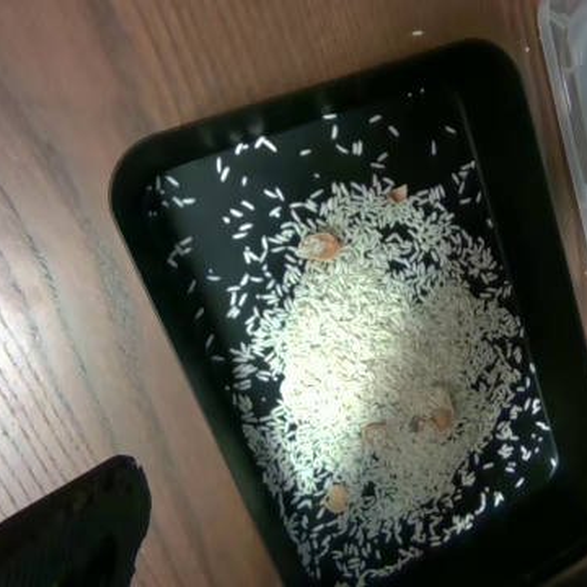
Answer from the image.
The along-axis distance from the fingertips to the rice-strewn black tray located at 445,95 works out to 22.4 centimetres.
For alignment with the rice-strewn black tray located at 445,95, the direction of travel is right.
